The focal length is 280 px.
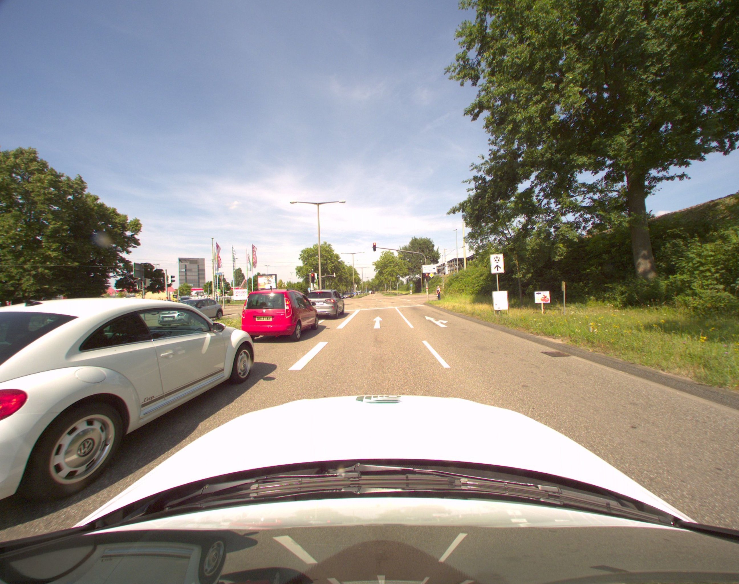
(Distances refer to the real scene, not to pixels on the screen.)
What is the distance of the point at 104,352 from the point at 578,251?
2318 cm

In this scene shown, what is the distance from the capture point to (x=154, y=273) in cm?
5415

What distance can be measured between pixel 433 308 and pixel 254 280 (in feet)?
189

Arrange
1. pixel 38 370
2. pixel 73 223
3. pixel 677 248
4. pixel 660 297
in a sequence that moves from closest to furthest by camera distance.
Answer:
pixel 38 370
pixel 660 297
pixel 677 248
pixel 73 223

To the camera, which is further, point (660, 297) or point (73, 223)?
point (73, 223)

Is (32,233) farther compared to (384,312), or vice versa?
(32,233)

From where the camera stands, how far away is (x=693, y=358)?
4.62 metres

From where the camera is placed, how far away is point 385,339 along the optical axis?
28.8ft

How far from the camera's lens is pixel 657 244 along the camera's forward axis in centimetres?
1476

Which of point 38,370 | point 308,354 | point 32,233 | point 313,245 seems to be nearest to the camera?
point 38,370

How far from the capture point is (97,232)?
43907mm

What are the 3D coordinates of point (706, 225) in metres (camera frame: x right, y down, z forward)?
(16.93, -3.27, 14.12)

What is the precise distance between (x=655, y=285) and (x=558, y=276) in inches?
271

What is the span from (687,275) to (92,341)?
16.5 meters

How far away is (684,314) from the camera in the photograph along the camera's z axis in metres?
9.65

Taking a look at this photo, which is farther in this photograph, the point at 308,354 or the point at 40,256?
the point at 40,256

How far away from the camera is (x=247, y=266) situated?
61.9m

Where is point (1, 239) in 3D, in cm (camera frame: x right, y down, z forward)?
(-5164, -693, 3827)

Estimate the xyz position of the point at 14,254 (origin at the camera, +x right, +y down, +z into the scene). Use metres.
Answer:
(-46.30, -4.53, 35.56)

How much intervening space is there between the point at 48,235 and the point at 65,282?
8.22m

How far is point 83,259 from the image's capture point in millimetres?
40933

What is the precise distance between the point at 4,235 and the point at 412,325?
50963 millimetres

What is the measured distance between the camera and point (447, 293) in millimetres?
33054
